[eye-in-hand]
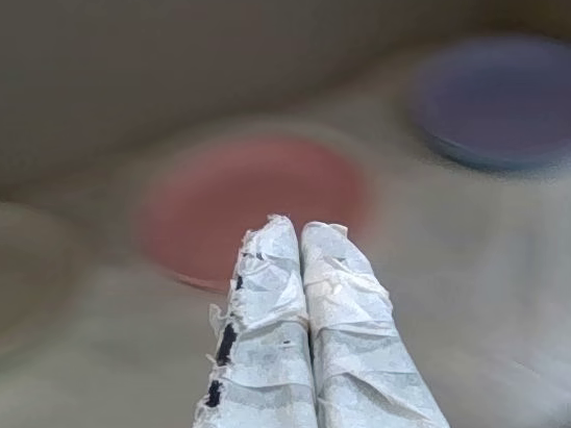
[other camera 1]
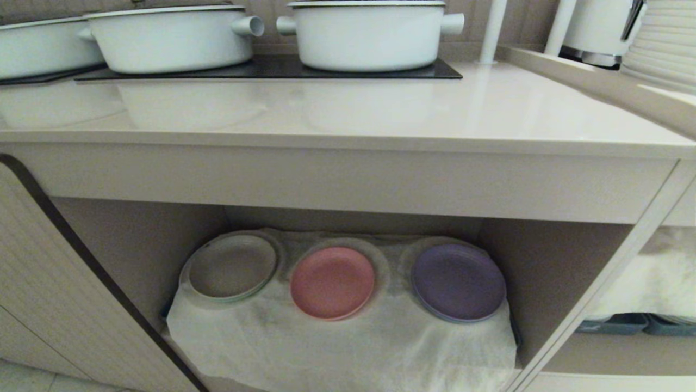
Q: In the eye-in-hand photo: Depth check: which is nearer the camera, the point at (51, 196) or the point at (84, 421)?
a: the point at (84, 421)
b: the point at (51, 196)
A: a: the point at (84, 421)
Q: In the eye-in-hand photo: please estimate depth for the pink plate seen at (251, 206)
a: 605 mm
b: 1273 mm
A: a: 605 mm
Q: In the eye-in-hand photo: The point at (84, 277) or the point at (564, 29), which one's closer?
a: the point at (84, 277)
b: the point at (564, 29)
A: a: the point at (84, 277)
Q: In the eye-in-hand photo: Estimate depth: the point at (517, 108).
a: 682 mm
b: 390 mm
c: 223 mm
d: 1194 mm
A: a: 682 mm
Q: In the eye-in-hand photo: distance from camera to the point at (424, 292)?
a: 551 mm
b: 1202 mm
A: a: 551 mm
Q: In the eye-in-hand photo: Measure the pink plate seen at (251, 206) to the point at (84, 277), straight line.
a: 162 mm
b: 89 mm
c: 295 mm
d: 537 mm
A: a: 162 mm
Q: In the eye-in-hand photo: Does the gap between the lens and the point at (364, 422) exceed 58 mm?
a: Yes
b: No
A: a: Yes
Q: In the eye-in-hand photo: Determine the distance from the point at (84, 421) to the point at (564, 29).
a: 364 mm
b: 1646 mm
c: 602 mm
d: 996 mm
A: c: 602 mm
